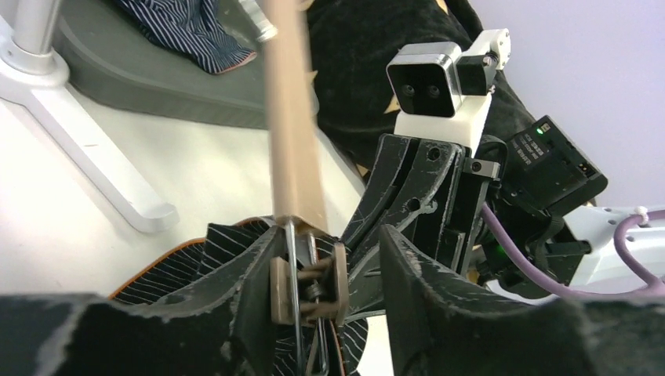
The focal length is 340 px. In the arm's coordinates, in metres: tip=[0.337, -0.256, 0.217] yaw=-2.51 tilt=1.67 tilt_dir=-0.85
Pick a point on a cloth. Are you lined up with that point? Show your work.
Cloth: pixel (179, 25)
Going straight down, the gripper lands at: (156, 367)
Error right in the image: about -0.142 m, ignoring height (the point only appears right of the landing spot because of the viewpoint)
Error up in the image: about 0.394 m
Image right, in the arm's axes = (cos(yaw), sin(yaw)) = (cos(-2.51), sin(-2.51)) = (-0.807, -0.590)
Image up, in the arm's axes = (-sin(yaw), cos(yaw)) = (0.590, -0.807)
Move = error right * image right + error up * image up = -0.142 * (-0.807, -0.590) + 0.394 * (0.590, -0.807) = (0.347, -0.234) m
New position = tip + move = (0.337, -0.256) + (0.347, -0.234) = (0.684, -0.490) m
Length of the move = sqrt(0.347^2 + (-0.234)^2) = 0.419 m
Lined up (within 0.02 m)? 0.419 >= 0.02, so no
